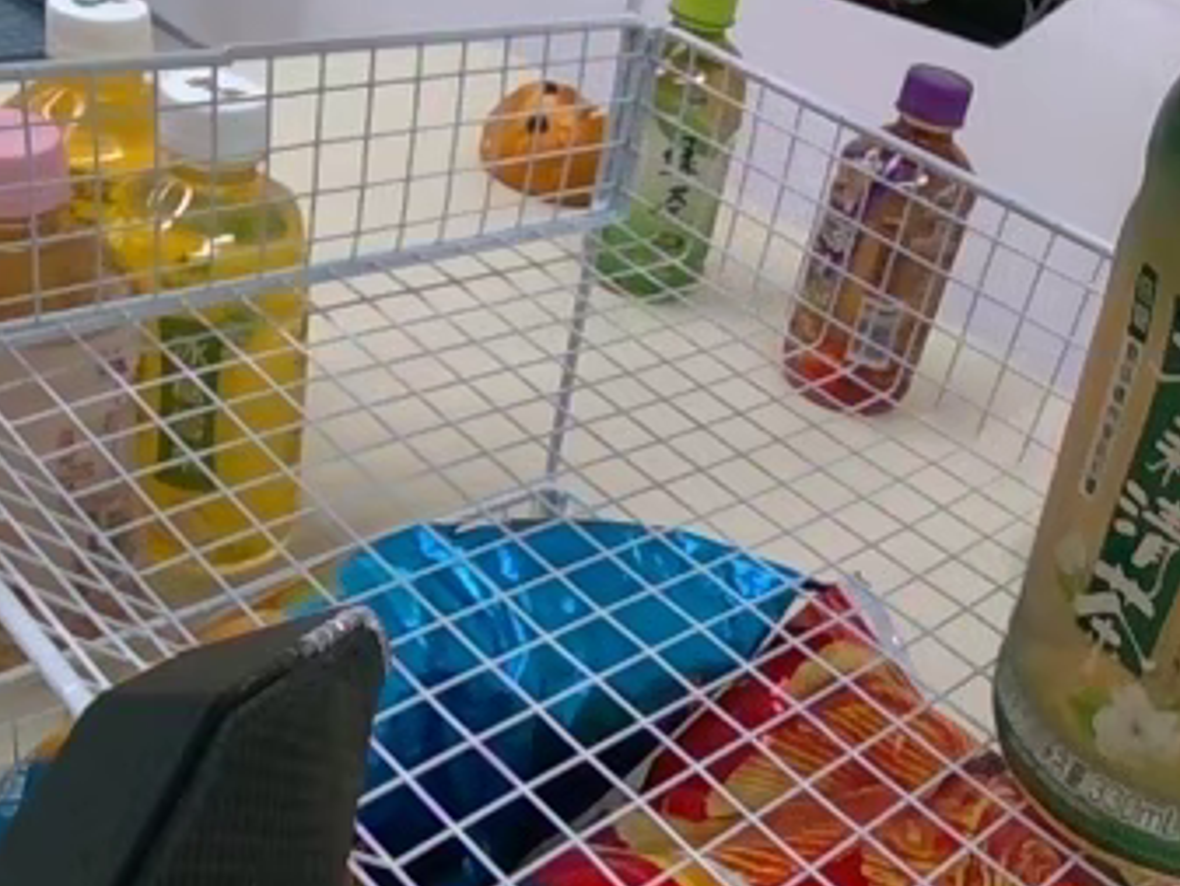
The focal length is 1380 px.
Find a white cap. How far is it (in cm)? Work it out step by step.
Pixel: (208, 106)
Endpoints: (159, 117), (267, 117)
Span in pixels = 267 - 159 = 108 px
Real span ~ 2.8 cm
Distance = focal length * real span / span in pixels = 1380 * 2.8 / 108 = 35.8 cm
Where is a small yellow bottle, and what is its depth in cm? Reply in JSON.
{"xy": [208, 218], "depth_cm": 37.0}
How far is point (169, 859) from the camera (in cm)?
6.5
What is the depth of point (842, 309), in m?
0.605
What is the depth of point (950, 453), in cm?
62.4
